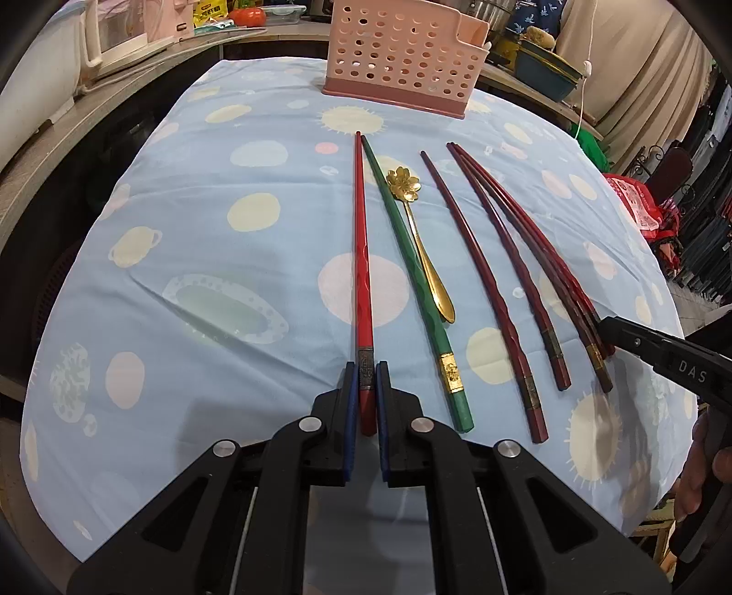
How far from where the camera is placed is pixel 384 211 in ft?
0.591

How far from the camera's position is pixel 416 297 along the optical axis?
0.495 ft

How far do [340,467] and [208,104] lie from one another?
1.246 ft

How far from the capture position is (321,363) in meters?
0.126

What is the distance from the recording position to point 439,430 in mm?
70

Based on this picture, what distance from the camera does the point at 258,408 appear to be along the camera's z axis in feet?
0.362

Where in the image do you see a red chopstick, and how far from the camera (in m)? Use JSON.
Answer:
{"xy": [361, 256], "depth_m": 0.156}

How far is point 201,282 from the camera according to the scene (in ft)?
0.441

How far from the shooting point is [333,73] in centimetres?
25.5

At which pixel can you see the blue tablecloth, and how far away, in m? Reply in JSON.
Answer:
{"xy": [206, 192], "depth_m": 0.167}

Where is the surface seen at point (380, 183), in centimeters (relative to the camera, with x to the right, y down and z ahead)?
(1.0, -8.2, 19.2)

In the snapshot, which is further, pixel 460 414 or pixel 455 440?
pixel 460 414

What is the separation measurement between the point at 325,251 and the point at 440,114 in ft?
0.873

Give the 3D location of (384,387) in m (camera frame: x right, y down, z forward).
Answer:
(0.006, 0.032, 0.096)

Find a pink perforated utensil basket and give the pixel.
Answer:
[403, 50]

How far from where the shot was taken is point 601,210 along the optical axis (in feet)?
0.865

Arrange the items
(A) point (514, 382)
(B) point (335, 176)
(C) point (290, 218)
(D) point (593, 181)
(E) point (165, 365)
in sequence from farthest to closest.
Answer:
1. (D) point (593, 181)
2. (B) point (335, 176)
3. (C) point (290, 218)
4. (A) point (514, 382)
5. (E) point (165, 365)

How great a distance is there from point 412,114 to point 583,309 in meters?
0.267

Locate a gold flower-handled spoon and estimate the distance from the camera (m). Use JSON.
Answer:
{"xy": [432, 277], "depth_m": 0.158}

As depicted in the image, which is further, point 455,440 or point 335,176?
point 335,176

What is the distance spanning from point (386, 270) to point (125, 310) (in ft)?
0.512
